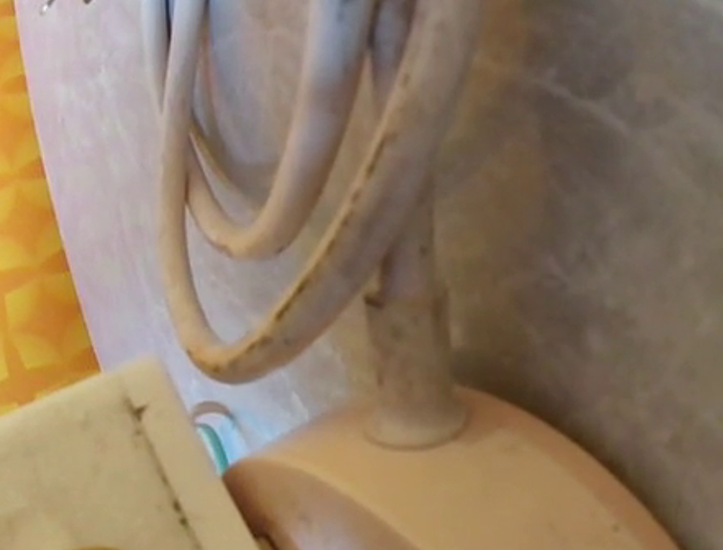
Seen from the camera, the socket seen at <502, 547> lies at a depth of 2.9 in.
In this image, the depth of point <276, 266> is roughly 6.1 in.
The z-distance from the camera to point <333, 86> is 3.3 in.
In this image, the depth of the plug seen at <50, 483> is roughly 3.5 in.
Comparing how far point <613, 309> and point <84, 27> are from the camera, the nearer is point <613, 309>.
